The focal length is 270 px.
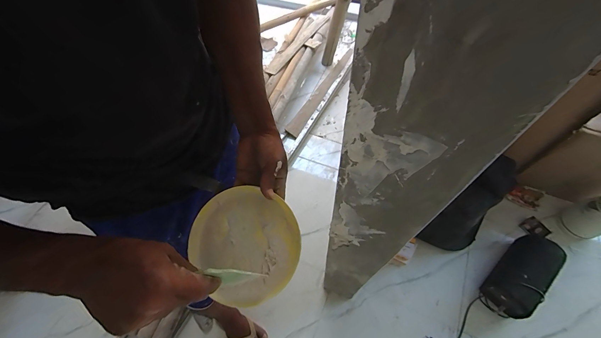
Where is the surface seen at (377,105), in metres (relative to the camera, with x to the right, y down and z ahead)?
(0.059, -0.049, 0.208)

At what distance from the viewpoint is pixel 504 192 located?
0.917 meters

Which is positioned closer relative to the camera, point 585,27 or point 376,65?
point 585,27

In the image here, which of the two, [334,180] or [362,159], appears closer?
[362,159]

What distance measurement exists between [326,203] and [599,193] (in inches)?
42.42

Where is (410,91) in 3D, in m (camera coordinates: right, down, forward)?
(0.076, -0.053, 0.187)

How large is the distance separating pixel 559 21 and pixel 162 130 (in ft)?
1.217

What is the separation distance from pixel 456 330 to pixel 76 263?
49.37 inches

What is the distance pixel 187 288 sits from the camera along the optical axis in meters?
0.274

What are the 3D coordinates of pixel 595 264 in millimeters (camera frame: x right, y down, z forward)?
(1261, 407, 1156)

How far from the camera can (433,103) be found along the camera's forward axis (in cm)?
18.8

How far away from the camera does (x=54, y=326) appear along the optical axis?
1.176 meters

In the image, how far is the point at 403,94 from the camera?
191 mm

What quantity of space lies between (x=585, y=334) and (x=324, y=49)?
5.970 feet

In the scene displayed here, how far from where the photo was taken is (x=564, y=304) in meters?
1.083

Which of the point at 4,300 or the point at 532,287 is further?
the point at 4,300

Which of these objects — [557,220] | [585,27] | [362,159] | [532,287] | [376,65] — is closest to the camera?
[585,27]

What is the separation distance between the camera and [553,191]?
1.205 m

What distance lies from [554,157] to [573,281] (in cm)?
52.5

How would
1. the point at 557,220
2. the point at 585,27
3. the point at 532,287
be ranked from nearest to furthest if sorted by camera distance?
the point at 585,27 < the point at 532,287 < the point at 557,220

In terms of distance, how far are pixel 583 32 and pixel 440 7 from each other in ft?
0.212

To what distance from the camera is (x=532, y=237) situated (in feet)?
3.625

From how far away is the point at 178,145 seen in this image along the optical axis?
0.390 meters
